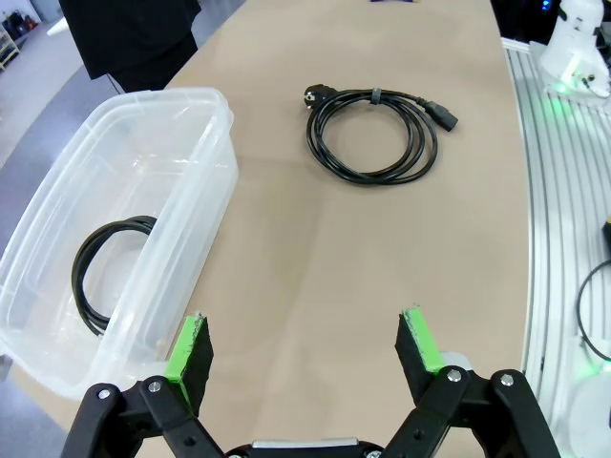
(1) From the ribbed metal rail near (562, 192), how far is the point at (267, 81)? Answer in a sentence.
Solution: Measured point to point, the ribbed metal rail near (562, 192) and the point at (267, 81) are 563 mm apart.
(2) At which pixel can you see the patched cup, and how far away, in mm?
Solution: No patched cup in view, so I can't say.
